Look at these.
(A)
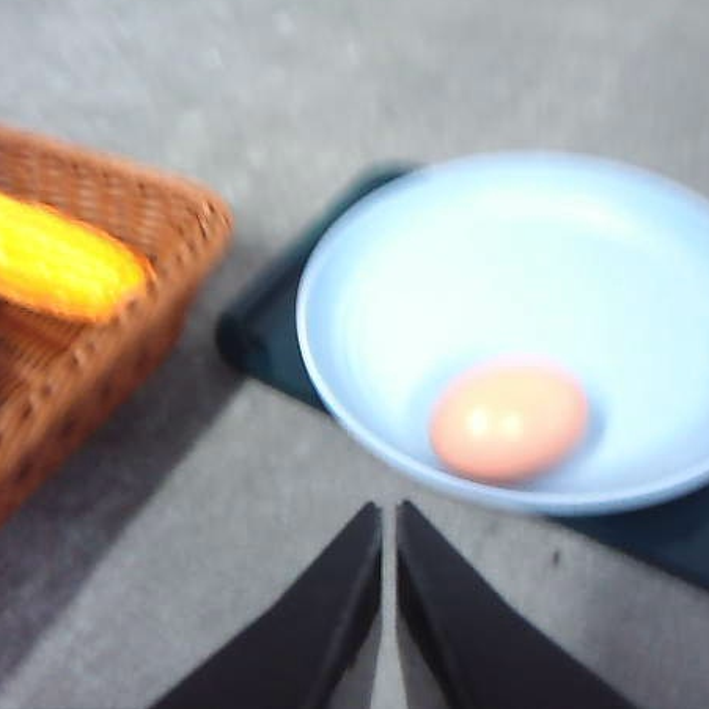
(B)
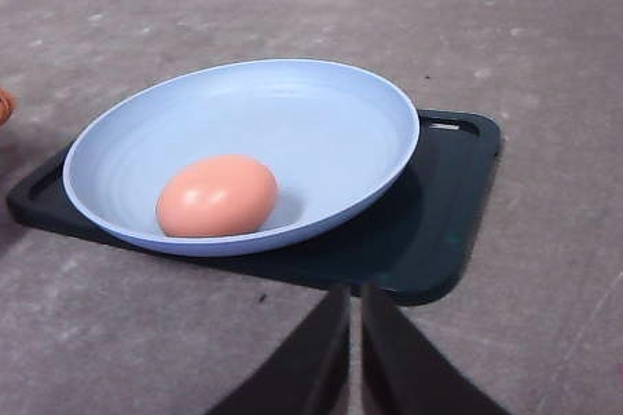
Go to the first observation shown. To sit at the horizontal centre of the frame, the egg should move left.
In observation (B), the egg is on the left.
